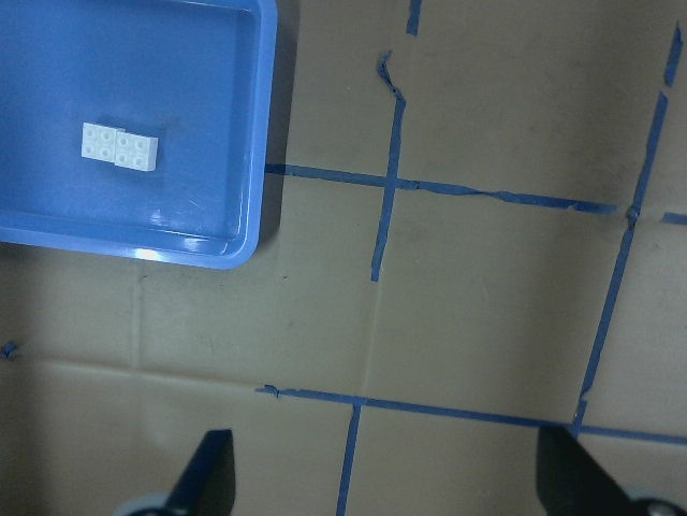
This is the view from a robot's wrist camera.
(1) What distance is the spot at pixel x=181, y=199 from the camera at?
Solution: 50.3 centimetres.
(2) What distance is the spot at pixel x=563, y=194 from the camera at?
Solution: 48.5 centimetres.
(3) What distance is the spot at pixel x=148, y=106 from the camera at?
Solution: 48.2 centimetres.
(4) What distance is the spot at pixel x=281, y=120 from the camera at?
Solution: 48.0 centimetres.
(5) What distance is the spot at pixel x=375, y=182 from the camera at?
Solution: 49.1 centimetres.
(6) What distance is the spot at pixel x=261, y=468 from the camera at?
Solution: 57.8 centimetres.
